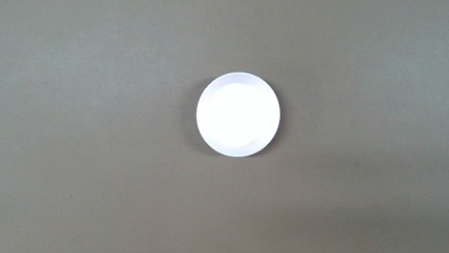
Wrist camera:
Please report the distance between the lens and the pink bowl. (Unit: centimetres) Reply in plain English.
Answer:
It's about 61.1 centimetres away.
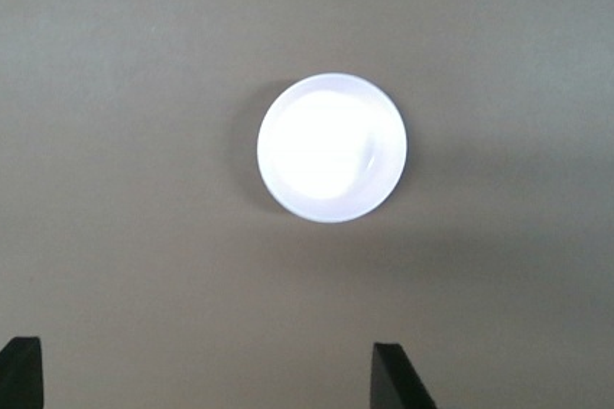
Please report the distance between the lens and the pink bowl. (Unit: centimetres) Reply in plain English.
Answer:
It's about 48.7 centimetres away.
